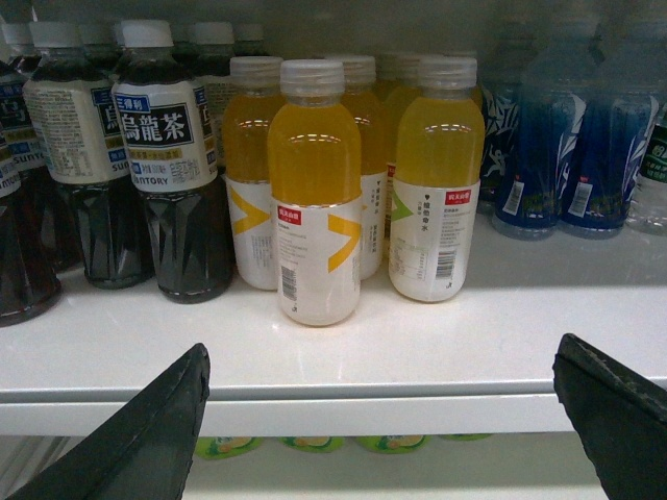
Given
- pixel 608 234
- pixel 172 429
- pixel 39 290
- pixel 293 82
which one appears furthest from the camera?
pixel 608 234

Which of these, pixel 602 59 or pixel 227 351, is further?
pixel 602 59

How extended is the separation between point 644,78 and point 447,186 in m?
0.27

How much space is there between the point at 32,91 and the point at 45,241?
0.14 meters

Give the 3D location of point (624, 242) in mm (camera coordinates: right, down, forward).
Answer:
(310, -19, 453)

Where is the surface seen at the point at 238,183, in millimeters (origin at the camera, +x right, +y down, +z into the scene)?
(-77, -57, 313)

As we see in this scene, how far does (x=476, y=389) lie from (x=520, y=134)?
28.4cm

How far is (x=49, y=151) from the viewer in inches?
12.08

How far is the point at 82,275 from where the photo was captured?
0.38 meters

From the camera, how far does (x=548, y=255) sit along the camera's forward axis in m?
0.43

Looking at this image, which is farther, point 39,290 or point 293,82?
point 39,290

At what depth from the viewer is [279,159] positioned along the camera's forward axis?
267mm

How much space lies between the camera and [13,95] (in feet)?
1.03

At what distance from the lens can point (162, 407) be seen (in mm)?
76

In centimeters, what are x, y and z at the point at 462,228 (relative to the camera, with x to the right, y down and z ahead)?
(9.3, -2.4, 32.1)

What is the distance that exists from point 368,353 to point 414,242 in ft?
0.30

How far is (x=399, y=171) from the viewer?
0.31 metres

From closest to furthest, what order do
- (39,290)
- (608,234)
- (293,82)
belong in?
(293,82)
(39,290)
(608,234)

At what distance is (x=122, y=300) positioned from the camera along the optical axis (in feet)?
1.14

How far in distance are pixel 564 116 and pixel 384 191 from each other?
21.3 centimetres

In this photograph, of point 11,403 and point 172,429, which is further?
point 11,403

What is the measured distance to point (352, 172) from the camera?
27.6cm

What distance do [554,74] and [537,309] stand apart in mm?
242
